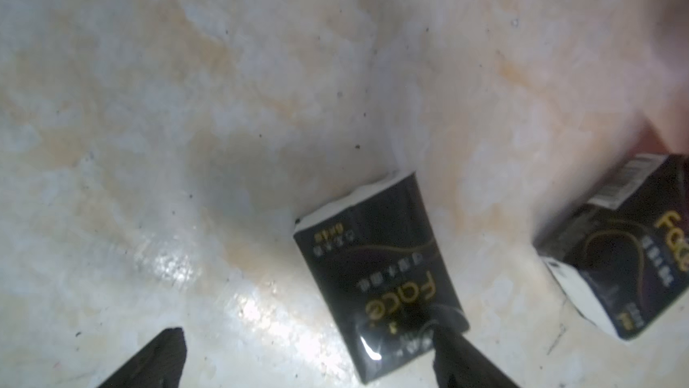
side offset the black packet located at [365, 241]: 1.7cm to the right.
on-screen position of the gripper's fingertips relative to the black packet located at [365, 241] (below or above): Below.
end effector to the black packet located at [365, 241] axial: 1.3cm.
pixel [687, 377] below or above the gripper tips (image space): Below.
